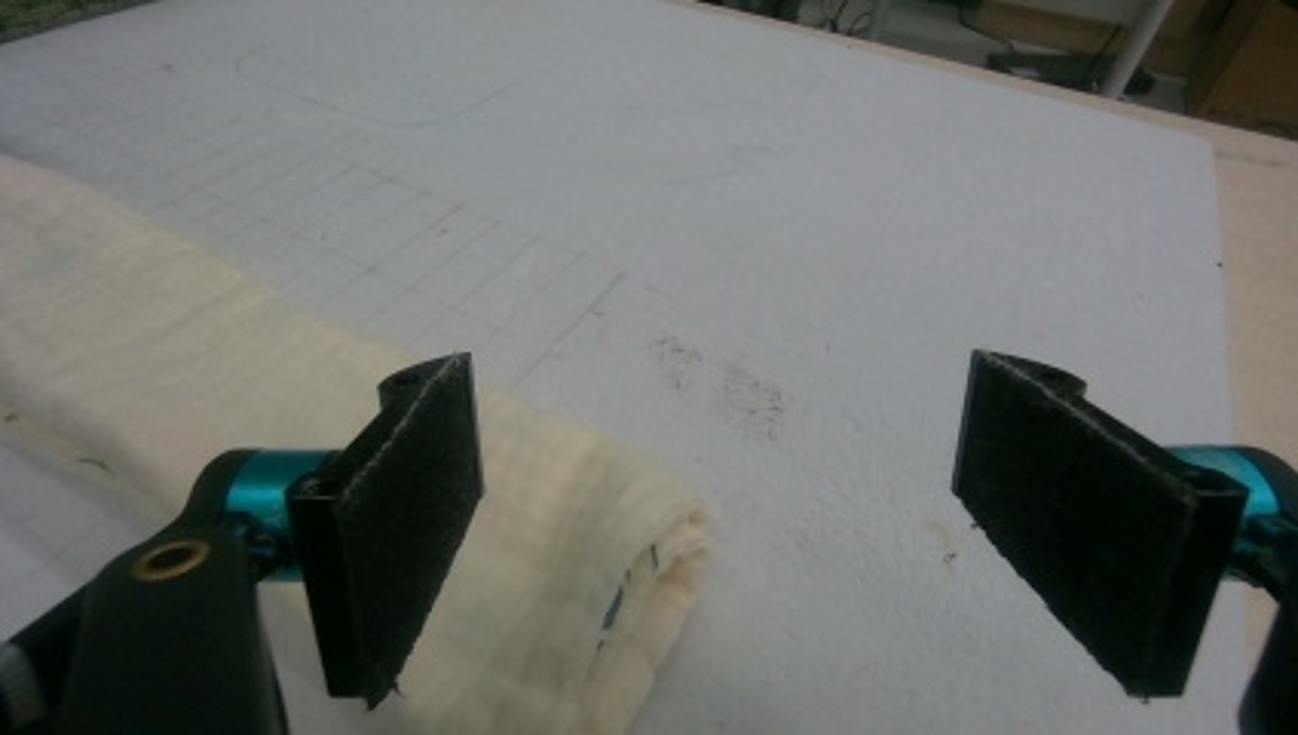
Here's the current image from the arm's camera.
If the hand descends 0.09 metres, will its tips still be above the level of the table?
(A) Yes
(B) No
B
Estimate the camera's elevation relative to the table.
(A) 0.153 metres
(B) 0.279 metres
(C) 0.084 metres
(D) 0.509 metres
A
